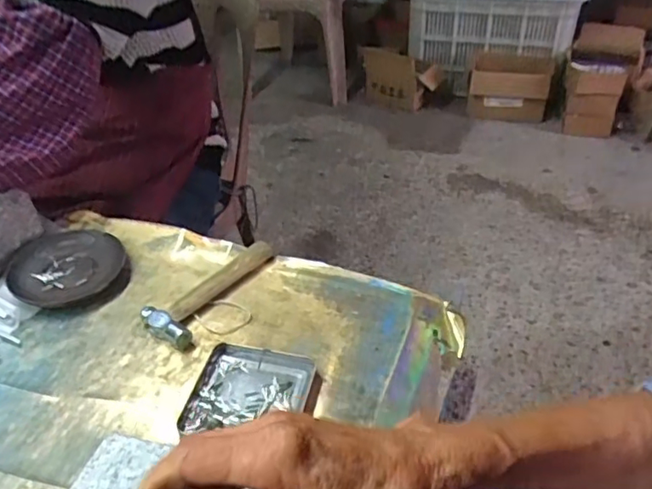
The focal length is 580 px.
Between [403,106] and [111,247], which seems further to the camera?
[403,106]

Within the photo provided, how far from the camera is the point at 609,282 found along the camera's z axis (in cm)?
138.5

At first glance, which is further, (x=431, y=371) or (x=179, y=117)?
(x=179, y=117)

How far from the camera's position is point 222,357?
525 millimetres

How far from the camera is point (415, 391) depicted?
1.650 feet

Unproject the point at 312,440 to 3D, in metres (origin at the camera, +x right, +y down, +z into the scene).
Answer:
(-0.006, 0.082, 0.240)

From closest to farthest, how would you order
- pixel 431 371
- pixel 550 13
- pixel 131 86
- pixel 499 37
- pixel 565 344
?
pixel 431 371 < pixel 131 86 < pixel 565 344 < pixel 550 13 < pixel 499 37

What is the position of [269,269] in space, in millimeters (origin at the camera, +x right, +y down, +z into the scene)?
(-62, 27, 628)

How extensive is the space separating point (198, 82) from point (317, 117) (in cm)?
168.6

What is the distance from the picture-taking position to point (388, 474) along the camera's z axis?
0.24 metres

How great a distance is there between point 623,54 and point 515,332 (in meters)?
1.41

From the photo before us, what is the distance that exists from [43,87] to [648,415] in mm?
661

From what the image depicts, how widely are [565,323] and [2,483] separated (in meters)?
1.15

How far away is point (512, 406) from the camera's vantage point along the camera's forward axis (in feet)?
3.73

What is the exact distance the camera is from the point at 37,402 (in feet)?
1.64

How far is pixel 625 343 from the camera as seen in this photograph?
124.0 centimetres

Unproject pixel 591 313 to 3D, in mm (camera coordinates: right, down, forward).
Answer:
(602, 156, 1304)

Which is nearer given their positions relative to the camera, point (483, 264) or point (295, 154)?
point (483, 264)

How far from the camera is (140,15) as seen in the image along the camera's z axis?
0.81 m

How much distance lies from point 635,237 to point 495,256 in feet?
1.22

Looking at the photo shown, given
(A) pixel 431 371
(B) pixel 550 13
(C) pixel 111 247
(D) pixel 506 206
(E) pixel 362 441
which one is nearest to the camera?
(E) pixel 362 441

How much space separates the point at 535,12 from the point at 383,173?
0.82 meters

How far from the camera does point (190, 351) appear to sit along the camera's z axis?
21.39 inches
